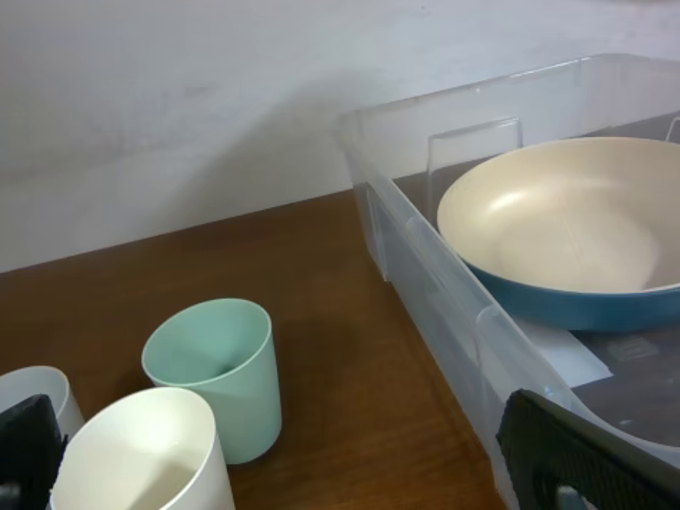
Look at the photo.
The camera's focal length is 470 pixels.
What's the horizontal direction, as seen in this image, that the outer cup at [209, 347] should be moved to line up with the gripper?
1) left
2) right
2
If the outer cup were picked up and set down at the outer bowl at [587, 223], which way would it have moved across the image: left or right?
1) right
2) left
1
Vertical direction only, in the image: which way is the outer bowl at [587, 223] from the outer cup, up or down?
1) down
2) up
2
